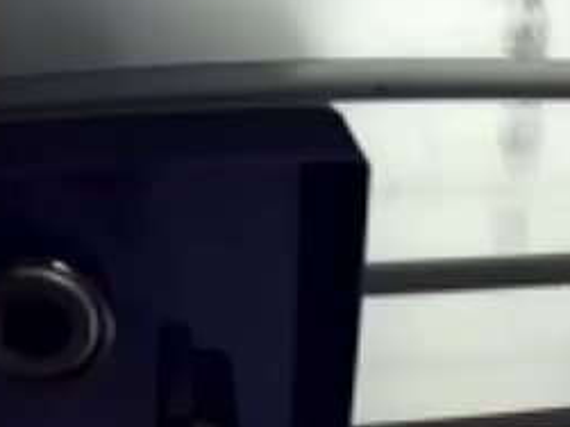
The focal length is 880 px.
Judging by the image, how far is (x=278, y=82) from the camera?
188 millimetres

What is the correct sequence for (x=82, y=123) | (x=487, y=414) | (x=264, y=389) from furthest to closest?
(x=487, y=414) > (x=264, y=389) > (x=82, y=123)

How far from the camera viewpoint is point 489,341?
8.76 inches

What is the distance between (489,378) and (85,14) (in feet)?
0.456

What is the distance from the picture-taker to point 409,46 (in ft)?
0.610

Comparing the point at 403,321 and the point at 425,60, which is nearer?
the point at 425,60

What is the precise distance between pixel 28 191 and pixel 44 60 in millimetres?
29

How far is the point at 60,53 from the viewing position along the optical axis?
0.583ft

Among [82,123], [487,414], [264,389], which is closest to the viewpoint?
[82,123]

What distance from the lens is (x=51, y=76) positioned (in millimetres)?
182

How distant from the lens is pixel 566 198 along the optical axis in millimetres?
206

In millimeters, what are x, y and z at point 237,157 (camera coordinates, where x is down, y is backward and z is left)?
(-10, -163, 9)

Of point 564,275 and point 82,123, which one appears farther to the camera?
point 564,275

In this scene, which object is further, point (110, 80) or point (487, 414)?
point (487, 414)

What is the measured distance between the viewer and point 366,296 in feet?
0.701

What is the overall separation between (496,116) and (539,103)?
0.036ft

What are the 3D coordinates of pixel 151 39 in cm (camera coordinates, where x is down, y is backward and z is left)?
(-3.7, -17.9, 2.8)

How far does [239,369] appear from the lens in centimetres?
20.7

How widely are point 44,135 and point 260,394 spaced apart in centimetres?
8.3

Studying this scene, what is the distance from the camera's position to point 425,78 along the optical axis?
193mm

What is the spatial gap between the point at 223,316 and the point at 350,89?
2.34 inches

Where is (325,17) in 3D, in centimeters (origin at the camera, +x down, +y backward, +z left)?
(-4.1, -18.1, -0.9)

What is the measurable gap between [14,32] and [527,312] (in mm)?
143
